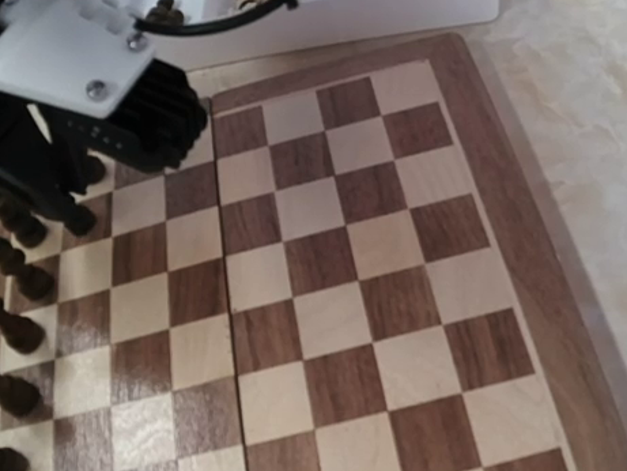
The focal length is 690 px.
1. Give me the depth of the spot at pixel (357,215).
12.6 in
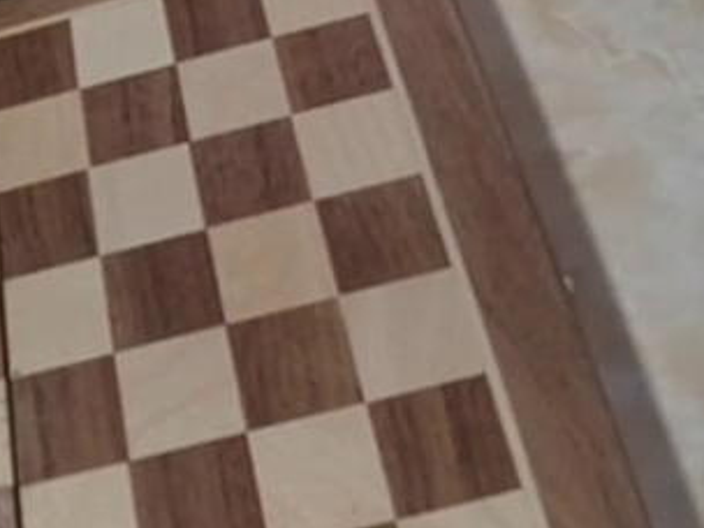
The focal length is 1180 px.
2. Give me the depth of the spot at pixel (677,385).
11.9 in
